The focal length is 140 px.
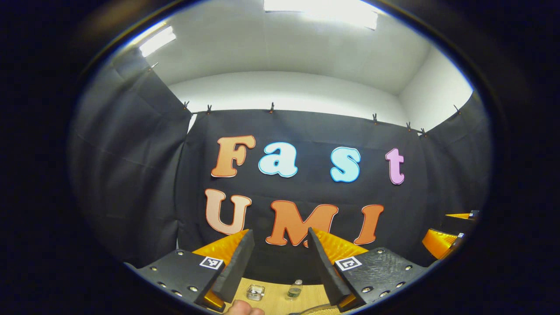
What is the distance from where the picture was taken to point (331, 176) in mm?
434

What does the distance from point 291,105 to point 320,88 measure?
0.25 metres

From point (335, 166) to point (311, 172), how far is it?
0.09 m

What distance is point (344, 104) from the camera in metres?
0.66

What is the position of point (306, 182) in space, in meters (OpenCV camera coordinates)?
(0.087, 0.087, 0.436)

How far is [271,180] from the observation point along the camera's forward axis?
1.478 ft

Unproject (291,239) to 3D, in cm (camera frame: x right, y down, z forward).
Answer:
(3.6, 29.5, 37.4)

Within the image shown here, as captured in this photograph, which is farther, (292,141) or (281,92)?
(281,92)

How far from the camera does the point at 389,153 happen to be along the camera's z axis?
435mm

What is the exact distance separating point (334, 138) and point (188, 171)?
603 mm

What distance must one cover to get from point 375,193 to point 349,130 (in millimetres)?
289

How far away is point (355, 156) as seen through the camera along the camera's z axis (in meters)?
0.45

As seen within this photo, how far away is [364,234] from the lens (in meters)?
0.35

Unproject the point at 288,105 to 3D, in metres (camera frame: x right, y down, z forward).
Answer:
(0.046, -0.308, 0.658)

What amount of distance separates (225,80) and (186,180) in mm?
779

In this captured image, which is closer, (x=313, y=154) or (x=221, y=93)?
(x=313, y=154)

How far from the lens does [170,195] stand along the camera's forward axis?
0.44m

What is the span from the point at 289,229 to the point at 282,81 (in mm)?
859

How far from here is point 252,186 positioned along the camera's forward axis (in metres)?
0.45

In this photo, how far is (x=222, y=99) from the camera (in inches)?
27.73
